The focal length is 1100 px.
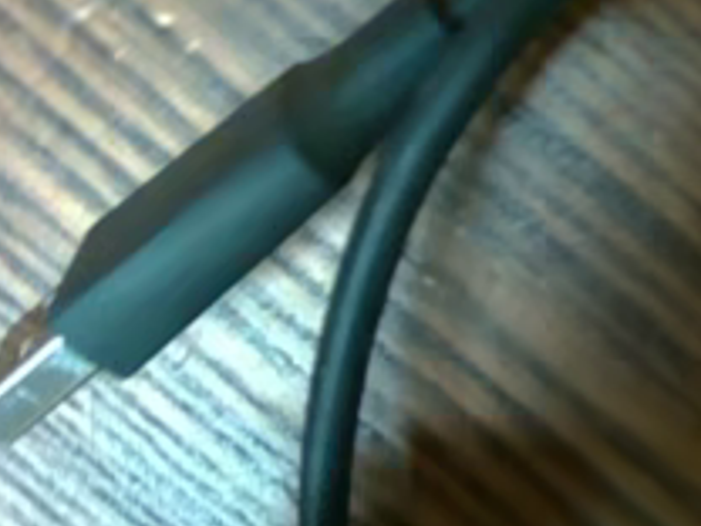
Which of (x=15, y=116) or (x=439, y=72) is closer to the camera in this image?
(x=439, y=72)

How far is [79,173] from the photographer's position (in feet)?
0.32

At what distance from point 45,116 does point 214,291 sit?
2.5cm

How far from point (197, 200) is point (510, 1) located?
0.03m

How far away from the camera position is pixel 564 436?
3.50 inches

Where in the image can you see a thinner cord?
[325, 490]

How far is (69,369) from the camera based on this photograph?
8.8cm

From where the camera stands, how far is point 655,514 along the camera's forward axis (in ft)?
0.29

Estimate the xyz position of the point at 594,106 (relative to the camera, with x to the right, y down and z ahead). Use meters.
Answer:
(0.018, -0.012, 0.081)

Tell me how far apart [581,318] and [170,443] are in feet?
0.13

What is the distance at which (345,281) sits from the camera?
84 mm

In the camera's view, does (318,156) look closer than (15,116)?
Yes

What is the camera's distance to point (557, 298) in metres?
0.09

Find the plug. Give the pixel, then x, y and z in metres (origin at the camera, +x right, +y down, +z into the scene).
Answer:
[197, 220], at (-0.010, -0.003, 0.080)

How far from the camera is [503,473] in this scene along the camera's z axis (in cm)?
9.2

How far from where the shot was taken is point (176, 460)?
4.04 inches

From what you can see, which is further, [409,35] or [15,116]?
[15,116]

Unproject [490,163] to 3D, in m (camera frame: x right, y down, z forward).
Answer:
(0.011, -0.008, 0.085)
